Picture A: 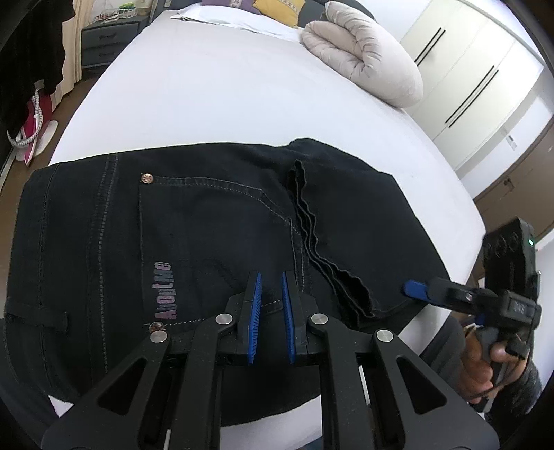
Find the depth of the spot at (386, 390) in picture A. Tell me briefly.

Depth: 4.5 centimetres.

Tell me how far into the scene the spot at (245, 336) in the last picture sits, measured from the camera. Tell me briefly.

Roughly 7.3 centimetres from the viewpoint.

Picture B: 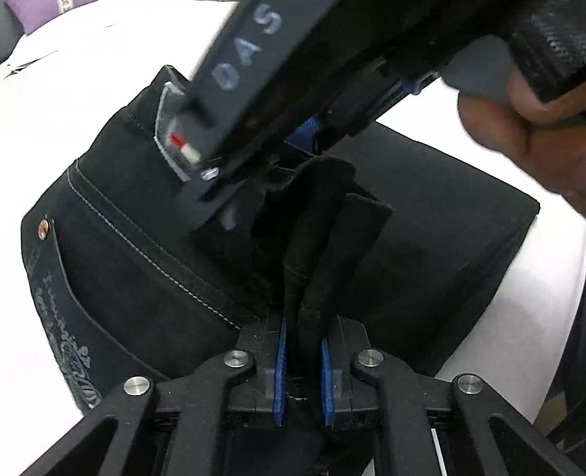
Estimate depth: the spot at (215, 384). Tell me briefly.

Roughly 7.3 centimetres.

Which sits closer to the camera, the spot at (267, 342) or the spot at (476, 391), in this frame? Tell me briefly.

Looks like the spot at (476, 391).

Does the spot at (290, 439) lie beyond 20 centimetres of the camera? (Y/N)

N

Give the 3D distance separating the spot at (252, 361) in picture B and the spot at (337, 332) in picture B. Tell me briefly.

My estimate is 2.9 centimetres.

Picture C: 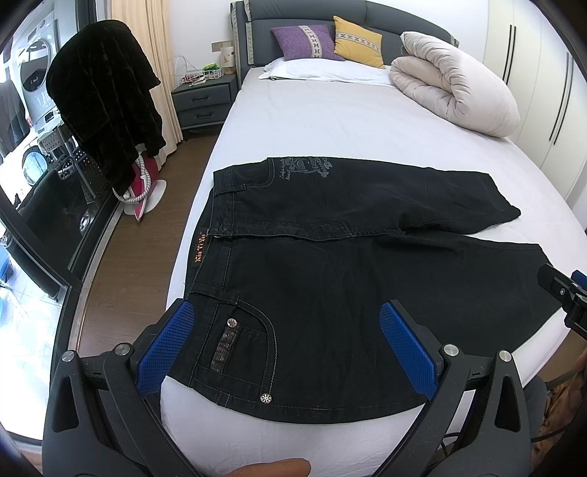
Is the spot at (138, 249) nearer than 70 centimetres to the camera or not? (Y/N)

N

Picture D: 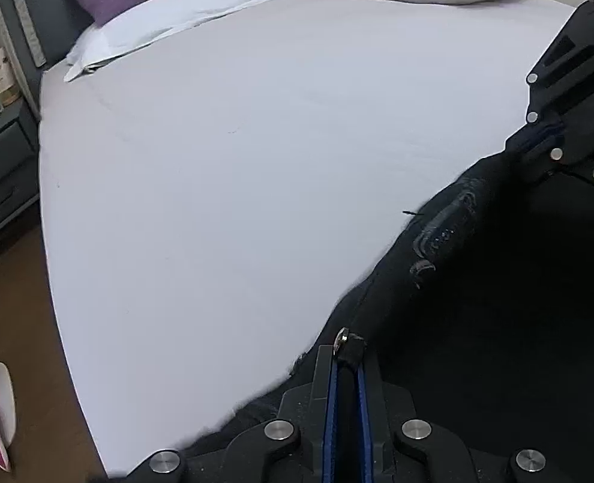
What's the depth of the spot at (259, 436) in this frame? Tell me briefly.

The spot at (259, 436) sits about 7.5 centimetres away.

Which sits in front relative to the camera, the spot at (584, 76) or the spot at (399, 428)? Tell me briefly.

The spot at (399, 428).

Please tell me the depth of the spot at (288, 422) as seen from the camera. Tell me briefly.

About 7.9 centimetres.

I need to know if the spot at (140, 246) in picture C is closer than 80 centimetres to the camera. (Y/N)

N

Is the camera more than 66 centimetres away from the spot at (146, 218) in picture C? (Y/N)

Y

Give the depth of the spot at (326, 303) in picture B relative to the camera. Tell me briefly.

Looks like 9.5 centimetres.

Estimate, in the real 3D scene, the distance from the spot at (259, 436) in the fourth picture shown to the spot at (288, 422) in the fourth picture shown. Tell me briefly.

About 0.8 centimetres.

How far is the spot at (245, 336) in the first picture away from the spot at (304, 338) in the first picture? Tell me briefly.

2.2 centimetres or so.

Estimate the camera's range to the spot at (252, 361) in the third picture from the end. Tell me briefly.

Roughly 8.2 centimetres from the viewpoint.

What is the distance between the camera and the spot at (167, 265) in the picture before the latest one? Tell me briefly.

Somewhere near 121.9 centimetres.

